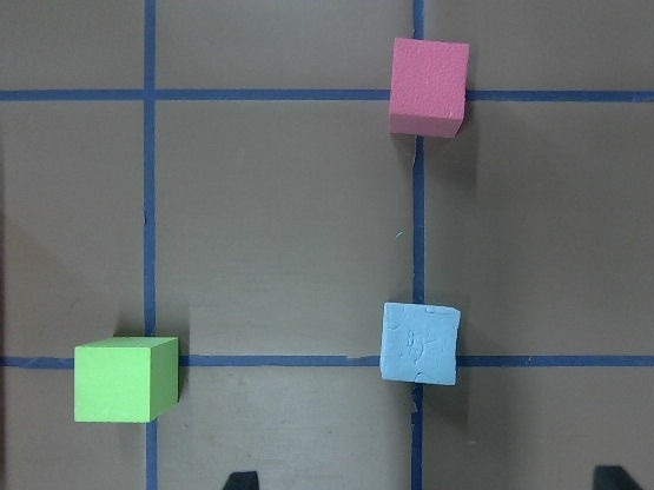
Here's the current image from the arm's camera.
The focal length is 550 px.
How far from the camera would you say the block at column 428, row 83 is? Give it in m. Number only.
0.427
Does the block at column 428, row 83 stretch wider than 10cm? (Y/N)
N
